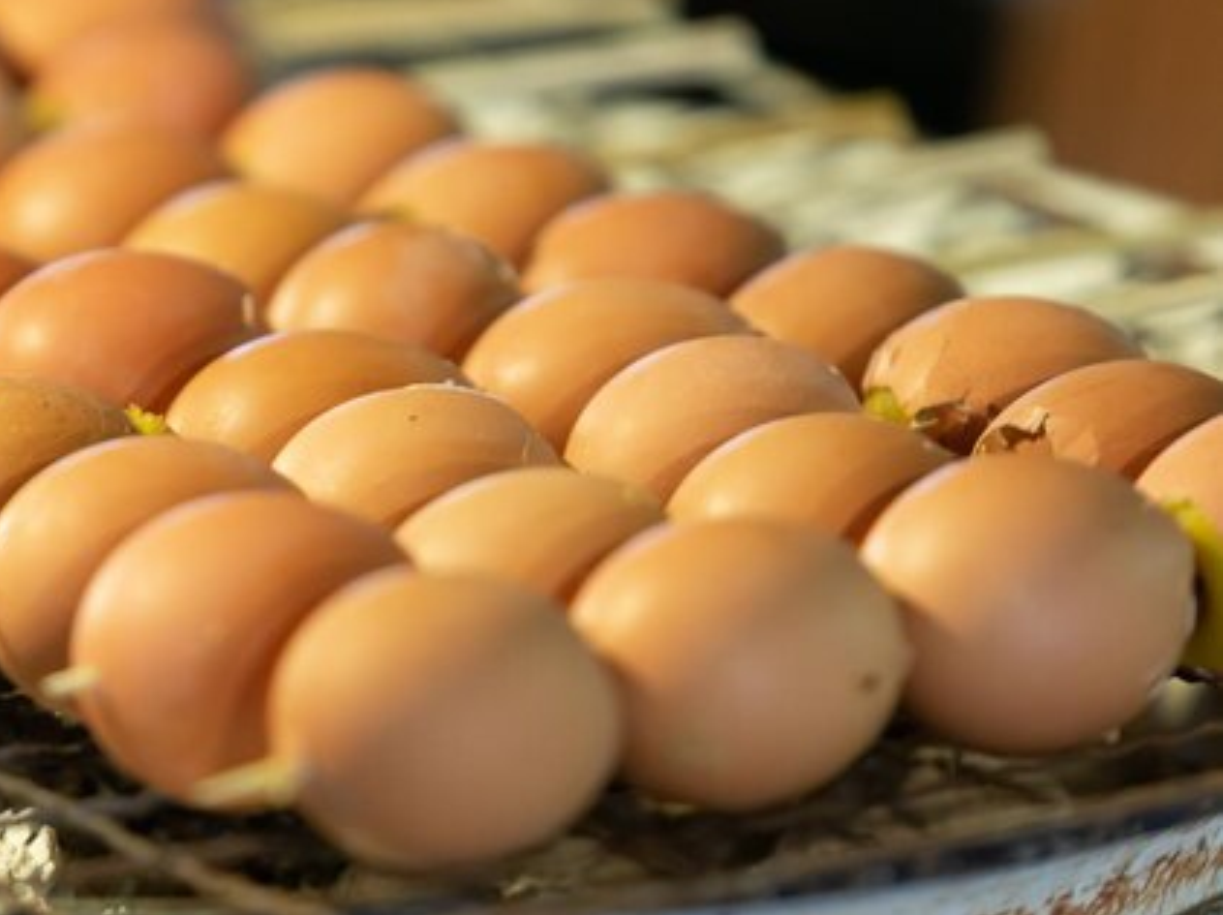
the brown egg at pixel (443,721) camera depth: 57.2 cm
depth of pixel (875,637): 60.5 cm
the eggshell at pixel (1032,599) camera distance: 61.2 cm
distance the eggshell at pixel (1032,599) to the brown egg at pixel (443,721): 10.0 cm
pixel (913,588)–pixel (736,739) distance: 4.2 cm
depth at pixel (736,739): 59.8 cm
